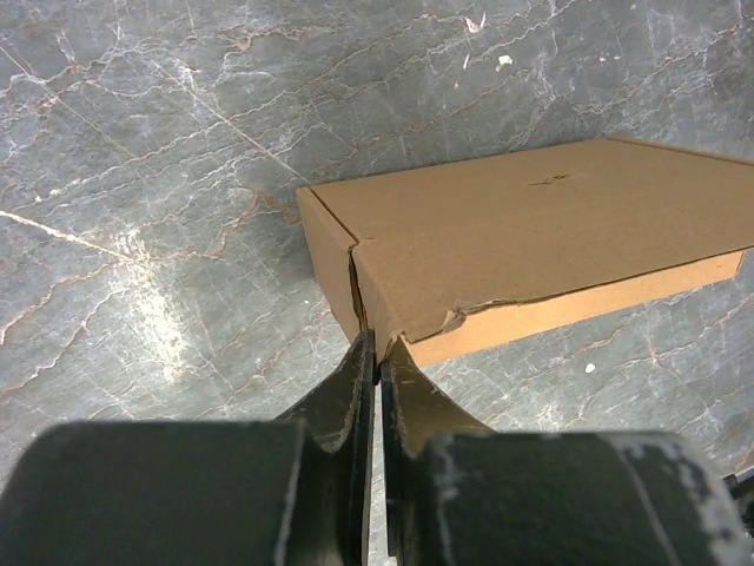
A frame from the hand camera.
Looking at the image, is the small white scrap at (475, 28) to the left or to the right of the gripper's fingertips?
Right
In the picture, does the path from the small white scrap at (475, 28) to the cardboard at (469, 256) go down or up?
Down
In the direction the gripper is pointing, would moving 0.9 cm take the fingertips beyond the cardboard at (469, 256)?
No
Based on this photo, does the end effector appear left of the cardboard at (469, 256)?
Yes
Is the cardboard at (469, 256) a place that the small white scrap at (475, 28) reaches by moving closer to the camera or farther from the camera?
Closer
